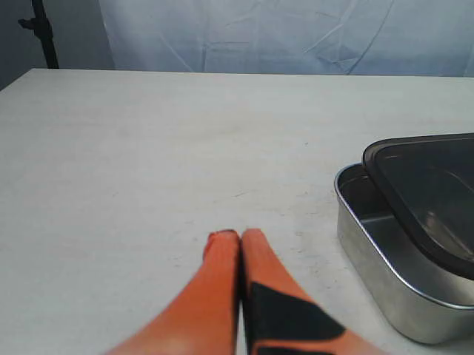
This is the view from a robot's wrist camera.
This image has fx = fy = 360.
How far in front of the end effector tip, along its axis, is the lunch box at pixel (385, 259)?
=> 110 mm
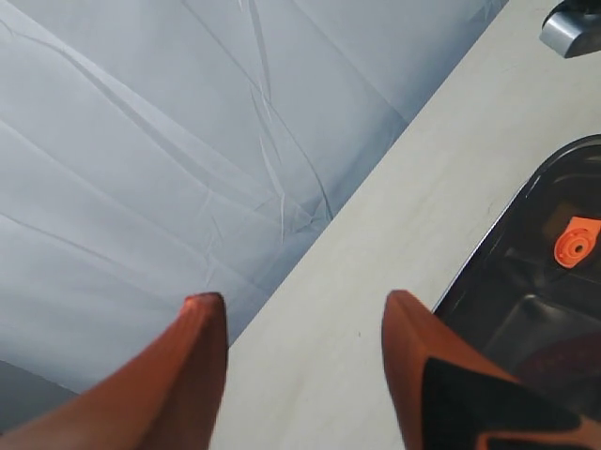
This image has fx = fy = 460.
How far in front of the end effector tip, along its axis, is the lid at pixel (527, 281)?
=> 244 mm
